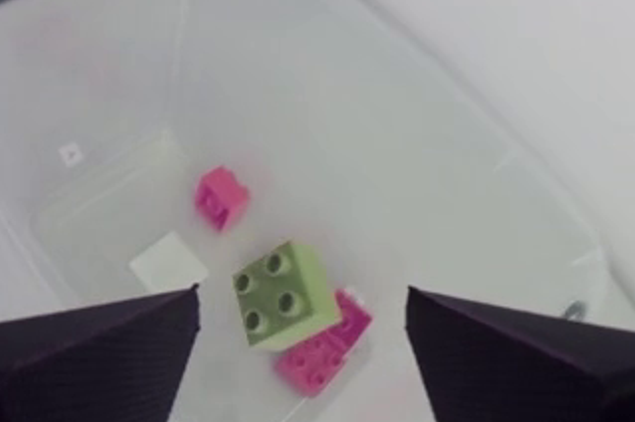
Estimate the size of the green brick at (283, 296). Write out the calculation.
Physical size ≈ 5.5 cm
Endpoints: (243, 317), (325, 276)
Size in pixels = sqrt((325 - 243)^2 + (317 - 276)^2) = 92 px
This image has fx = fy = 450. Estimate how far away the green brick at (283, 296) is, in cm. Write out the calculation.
Distance from the camera = focal length * physical size / size in pixels = 450 * 5.5 / 92 = 26.9 cm
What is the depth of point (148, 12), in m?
0.41
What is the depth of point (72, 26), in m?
0.38
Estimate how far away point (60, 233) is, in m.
0.28
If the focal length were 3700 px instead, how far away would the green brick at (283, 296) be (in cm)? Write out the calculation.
Distance from the camera = focal length * physical size / size in pixels = 3700 * 5.5 / 92 = 221.2 cm
